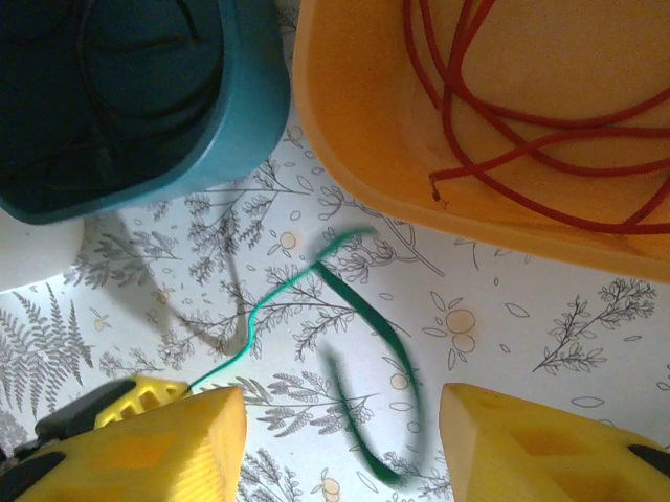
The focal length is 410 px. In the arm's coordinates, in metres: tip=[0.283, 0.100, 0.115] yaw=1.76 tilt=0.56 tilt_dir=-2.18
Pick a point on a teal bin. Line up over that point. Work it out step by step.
Teal bin: pixel (246, 115)
Going straight down, the gripper lands at: (430, 317)
Error right in the picture ~ -0.061 m
Error up in the picture ~ 0.086 m
Picture right, in the arm's axes = (cos(yaw), sin(yaw)) = (cos(1.76), sin(1.76)) = (-0.188, 0.982)
Picture up, in the arm's axes = (-sin(yaw), cos(yaw)) = (-0.982, -0.188)
Move = error right * picture right + error up * picture up = -0.061 * (-0.188, 0.982) + 0.086 * (-0.982, -0.188) = (-0.073, -0.076) m
Target = tip + move = (0.283, 0.100) + (-0.073, -0.076) = (0.210, 0.024) m
Length of the move = sqrt((-0.073)**2 + (-0.076)**2) = 0.105 m
Lined up before the move (within 0.02 m)? 0.105 >= 0.02, so no
